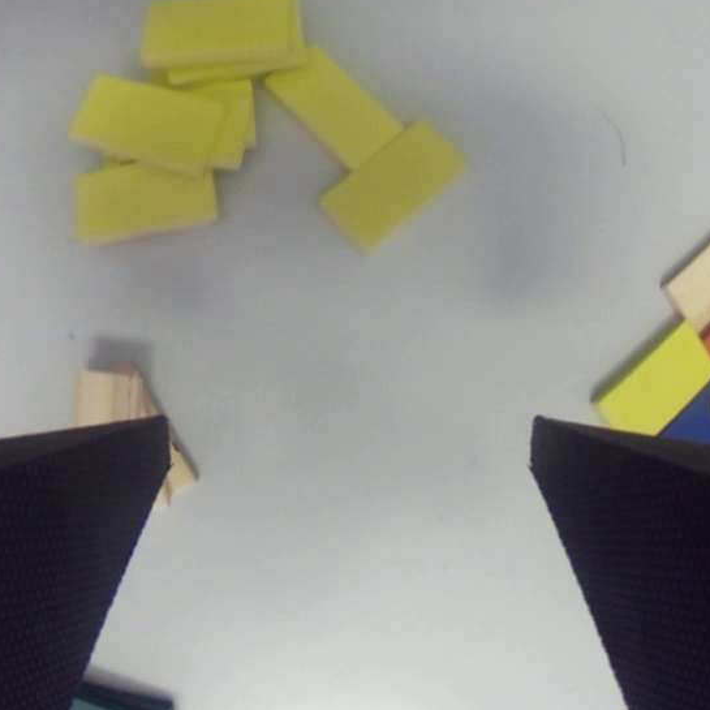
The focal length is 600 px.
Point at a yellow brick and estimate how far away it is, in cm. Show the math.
Location: (412, 170)
Edge pixels: (340, 227), (447, 140)
Span in the image = √((447 - 340)² + (227 - 140)²) = 138 px
Real span ≈ 4.2 cm
Distance = focal length × real span / span in the image = 600 × 4.2 / 138 = 18.3 cm
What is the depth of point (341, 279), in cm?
17.0
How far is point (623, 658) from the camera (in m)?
0.067
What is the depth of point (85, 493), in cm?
7.6
